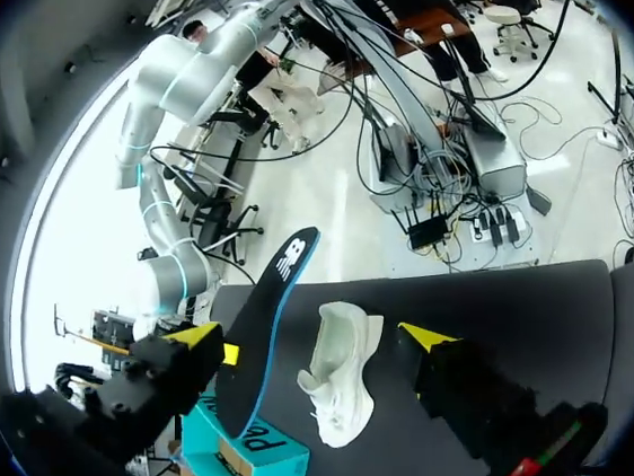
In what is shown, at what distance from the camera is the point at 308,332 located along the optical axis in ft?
1.734

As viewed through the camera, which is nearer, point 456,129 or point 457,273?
point 457,273

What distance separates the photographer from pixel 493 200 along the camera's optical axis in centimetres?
85.1

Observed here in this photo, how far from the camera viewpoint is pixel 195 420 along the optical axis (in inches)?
20.73

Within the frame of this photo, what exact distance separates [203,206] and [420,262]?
1973 millimetres

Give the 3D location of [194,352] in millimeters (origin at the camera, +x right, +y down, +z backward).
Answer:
(-43, 41, -70)

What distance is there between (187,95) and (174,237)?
0.307 metres

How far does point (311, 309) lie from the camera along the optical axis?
0.550 metres

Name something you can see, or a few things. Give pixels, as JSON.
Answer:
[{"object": "shoebox", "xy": [251, 465]}]

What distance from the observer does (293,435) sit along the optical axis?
42.1cm

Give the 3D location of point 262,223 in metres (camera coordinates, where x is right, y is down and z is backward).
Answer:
(-0.572, -0.150, -2.452)

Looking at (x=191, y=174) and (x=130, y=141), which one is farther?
(x=191, y=174)

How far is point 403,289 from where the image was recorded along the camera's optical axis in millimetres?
419

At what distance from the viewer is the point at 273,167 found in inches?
108.73

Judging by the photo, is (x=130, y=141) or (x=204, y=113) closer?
(x=204, y=113)

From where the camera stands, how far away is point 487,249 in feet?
2.759

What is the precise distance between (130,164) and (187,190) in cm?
178.8

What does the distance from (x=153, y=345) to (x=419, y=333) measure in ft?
0.337
